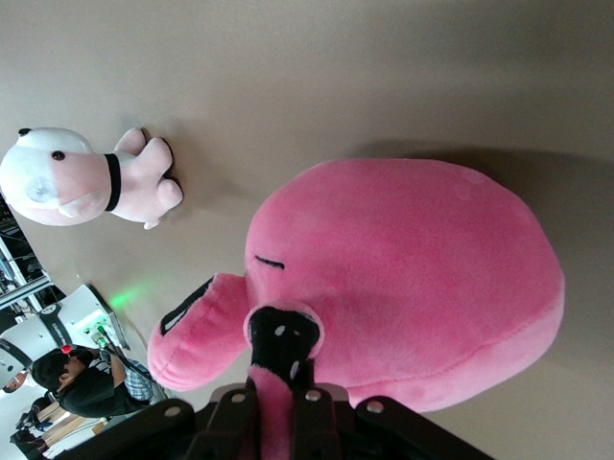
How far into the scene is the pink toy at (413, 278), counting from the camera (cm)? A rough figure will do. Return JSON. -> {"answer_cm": 15}
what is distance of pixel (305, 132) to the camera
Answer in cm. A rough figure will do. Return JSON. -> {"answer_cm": 32}
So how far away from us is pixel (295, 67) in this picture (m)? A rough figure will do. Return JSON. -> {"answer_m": 0.30}
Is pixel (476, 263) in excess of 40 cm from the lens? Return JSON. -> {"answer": false}
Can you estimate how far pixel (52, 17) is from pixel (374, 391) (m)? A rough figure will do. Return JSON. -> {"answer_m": 0.66}
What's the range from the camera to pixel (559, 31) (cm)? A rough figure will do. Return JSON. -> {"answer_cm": 19}
